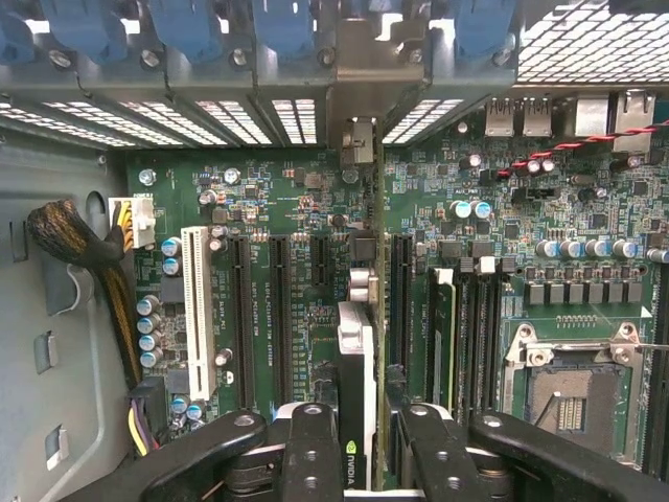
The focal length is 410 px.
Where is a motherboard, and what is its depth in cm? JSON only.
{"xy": [518, 281], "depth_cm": 21.4}
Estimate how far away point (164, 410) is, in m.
0.210
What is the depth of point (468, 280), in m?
0.209
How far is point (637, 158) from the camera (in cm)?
20.4
